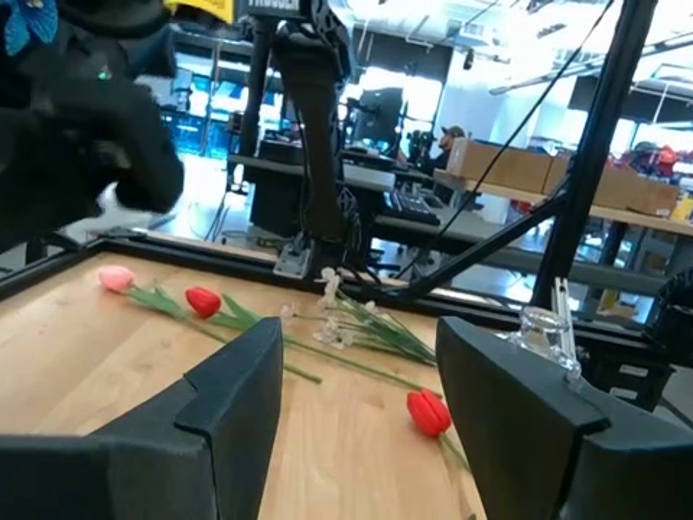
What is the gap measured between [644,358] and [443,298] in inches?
13.24

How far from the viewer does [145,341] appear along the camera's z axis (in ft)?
1.631

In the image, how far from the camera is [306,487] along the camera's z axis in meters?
0.347

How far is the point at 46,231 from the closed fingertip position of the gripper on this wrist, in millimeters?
173

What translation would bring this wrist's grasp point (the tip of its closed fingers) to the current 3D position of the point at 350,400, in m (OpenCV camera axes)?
(0.000, 0.123, 0.367)

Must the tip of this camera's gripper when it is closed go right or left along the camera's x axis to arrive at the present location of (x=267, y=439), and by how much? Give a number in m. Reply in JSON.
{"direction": "left", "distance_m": 0.018}

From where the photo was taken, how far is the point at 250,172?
133.3 cm

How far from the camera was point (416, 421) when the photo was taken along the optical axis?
1.461 feet

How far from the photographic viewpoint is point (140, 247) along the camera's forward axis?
0.752 metres

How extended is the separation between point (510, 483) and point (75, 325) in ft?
1.742

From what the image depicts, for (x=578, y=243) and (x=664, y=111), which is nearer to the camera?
(x=578, y=243)

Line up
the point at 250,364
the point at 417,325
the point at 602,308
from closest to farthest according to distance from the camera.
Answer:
the point at 250,364, the point at 417,325, the point at 602,308

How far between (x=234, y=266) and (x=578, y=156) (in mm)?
574

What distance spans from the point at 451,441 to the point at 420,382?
109 millimetres

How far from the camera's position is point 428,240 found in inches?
51.05

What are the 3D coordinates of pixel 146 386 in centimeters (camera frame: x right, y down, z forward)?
(-18.6, 11.7, 42.0)

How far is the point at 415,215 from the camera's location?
1317 millimetres

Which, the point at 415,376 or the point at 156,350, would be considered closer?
the point at 156,350

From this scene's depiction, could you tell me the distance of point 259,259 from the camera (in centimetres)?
83.0

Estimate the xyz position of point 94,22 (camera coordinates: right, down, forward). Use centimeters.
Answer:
(-13.3, -12.5, 23.8)

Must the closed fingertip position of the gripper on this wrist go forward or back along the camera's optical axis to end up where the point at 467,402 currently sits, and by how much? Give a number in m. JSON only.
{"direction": "back", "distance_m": 0.019}

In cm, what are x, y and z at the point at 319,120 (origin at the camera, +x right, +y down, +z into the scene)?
(-3.4, -17.3, 58.2)

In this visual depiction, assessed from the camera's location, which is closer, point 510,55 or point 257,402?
point 257,402

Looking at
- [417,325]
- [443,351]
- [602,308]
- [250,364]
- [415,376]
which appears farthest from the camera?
[602,308]

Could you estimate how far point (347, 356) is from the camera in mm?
569

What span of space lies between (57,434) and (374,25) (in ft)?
17.347

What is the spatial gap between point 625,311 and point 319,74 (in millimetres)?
3464
